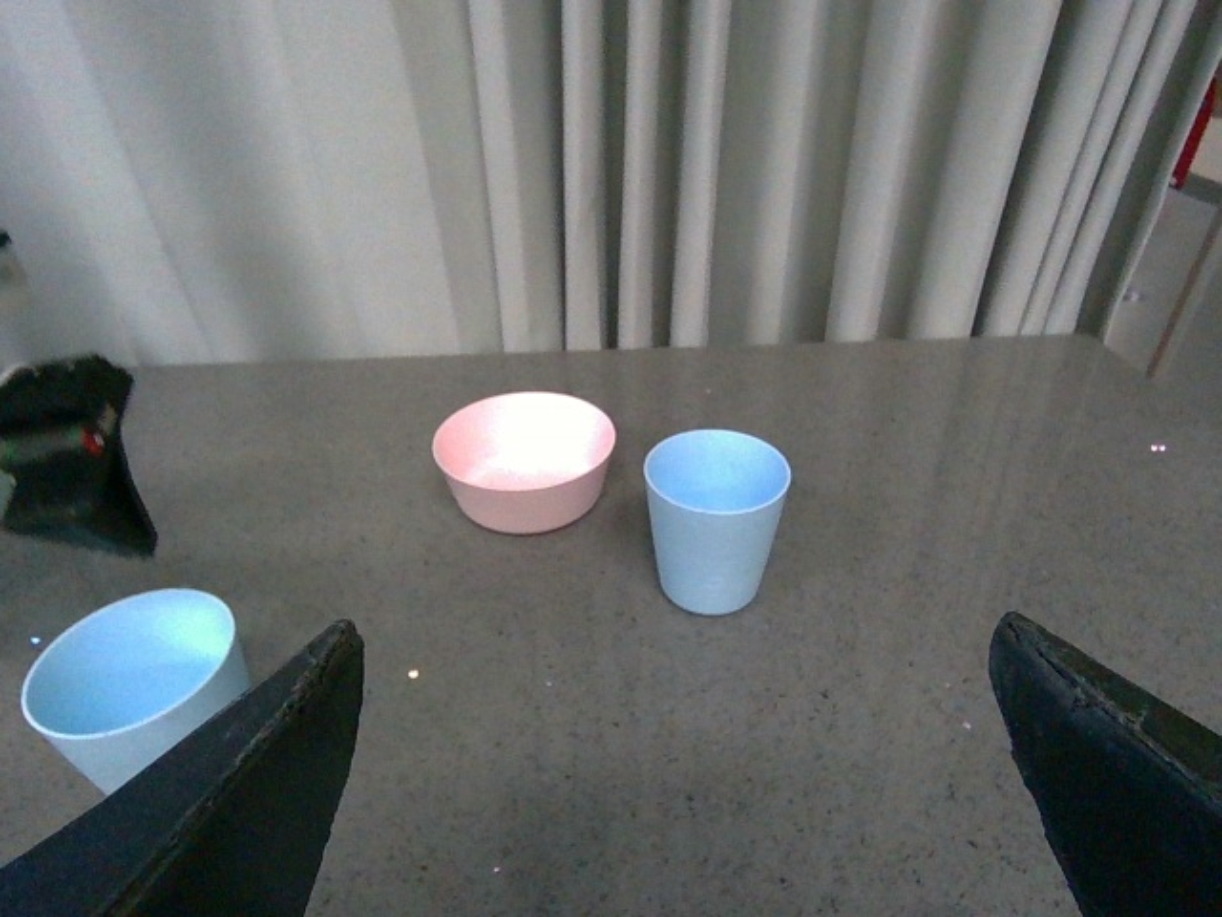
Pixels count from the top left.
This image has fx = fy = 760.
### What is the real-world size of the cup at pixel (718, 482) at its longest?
Around 104mm

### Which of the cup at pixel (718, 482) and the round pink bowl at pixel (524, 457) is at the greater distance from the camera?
The round pink bowl

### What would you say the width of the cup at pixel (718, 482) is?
Around 66mm

